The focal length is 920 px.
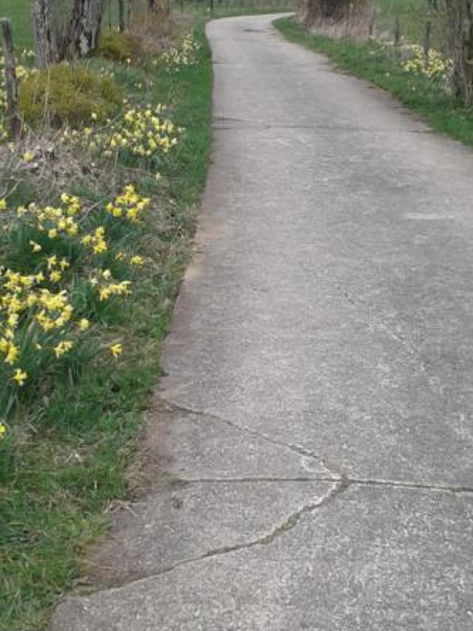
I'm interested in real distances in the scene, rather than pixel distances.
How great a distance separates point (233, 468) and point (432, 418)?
1.01 meters

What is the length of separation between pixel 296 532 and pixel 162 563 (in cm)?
50

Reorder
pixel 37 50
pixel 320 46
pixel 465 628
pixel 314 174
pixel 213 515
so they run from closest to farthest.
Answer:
pixel 465 628 → pixel 213 515 → pixel 314 174 → pixel 37 50 → pixel 320 46

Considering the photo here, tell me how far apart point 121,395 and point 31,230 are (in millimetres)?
1868

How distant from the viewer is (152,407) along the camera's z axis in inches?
169

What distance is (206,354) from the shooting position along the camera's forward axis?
492cm

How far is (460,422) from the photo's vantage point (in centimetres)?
420

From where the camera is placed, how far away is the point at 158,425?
13.5ft

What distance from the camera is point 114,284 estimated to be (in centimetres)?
531

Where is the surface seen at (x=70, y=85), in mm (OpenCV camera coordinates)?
(-1805, -2496, 9803)

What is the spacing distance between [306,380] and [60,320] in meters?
1.24

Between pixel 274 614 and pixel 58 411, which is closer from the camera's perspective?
pixel 274 614

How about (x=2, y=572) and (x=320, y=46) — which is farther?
(x=320, y=46)

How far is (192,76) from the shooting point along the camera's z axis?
17155 millimetres

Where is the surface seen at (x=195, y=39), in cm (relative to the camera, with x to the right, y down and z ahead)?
(-121, -808, 2664)

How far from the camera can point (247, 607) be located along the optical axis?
2.91 meters

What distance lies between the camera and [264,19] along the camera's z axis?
4393 cm

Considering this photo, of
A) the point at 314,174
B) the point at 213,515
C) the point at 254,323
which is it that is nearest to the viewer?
the point at 213,515

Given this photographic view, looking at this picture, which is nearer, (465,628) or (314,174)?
(465,628)

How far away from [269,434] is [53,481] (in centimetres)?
99

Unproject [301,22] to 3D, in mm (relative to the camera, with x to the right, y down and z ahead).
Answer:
(2354, -10674, 33488)

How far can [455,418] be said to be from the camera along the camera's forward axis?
4238mm

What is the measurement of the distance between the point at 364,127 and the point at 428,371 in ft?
27.1
